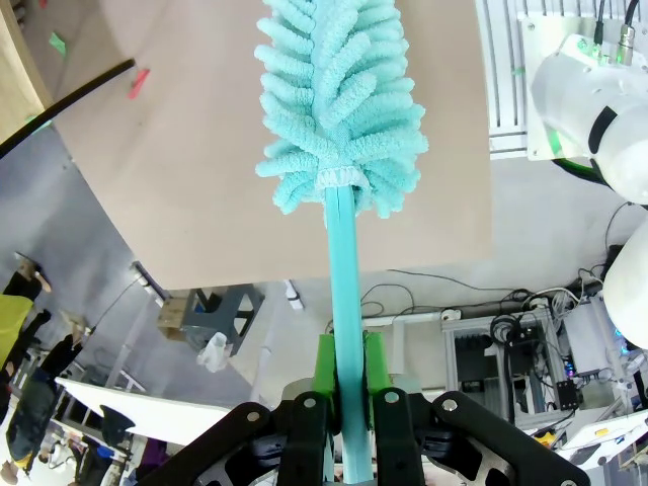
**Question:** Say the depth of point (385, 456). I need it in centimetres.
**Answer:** 7.7

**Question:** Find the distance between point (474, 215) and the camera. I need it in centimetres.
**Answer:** 47.8

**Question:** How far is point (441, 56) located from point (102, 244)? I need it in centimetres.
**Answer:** 227.4

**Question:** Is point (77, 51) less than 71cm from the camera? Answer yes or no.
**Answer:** Yes

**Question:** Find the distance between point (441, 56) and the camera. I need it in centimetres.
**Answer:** 34.1

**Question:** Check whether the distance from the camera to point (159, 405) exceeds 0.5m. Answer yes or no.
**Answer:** Yes

